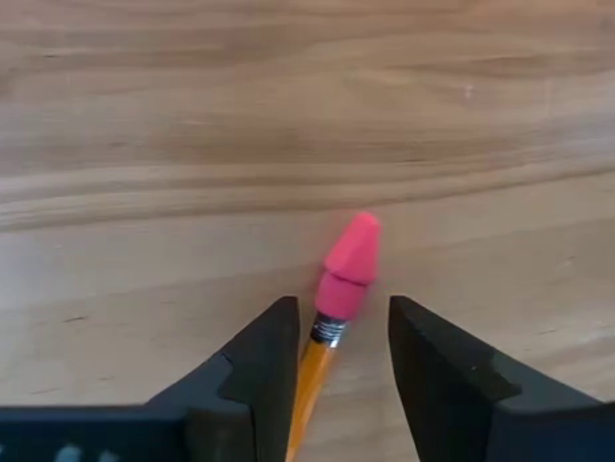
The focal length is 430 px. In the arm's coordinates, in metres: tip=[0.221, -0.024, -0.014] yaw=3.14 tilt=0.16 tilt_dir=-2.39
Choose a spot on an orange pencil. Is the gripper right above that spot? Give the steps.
Orange pencil: pixel (353, 257)
Spot straight below the gripper: (349, 314)
Error right in the image ~ 0.001 m
Error up in the image ~ 0.014 m
Image right, in the arm's axes = (cos(yaw), sin(yaw)) = (cos(3.14), sin(3.14)) = (-1.000, 0.002)
Image up, in the arm's axes = (-sin(yaw), cos(yaw)) = (-0.002, -1.000)
Move = error right * image right + error up * image up = 0.001 * (-1.000, 0.002) + 0.014 * (-0.002, -1.000) = (-0.001, -0.014) m
New position = tip + move = (0.221, -0.024) + (-0.001, -0.014) = (0.220, -0.038) m
Length of the move = sqrt((-0.001)**2 + (-0.014)**2) = 0.014 m
Lined up (within 0.02 m)? 0.014 < 0.02, so yes
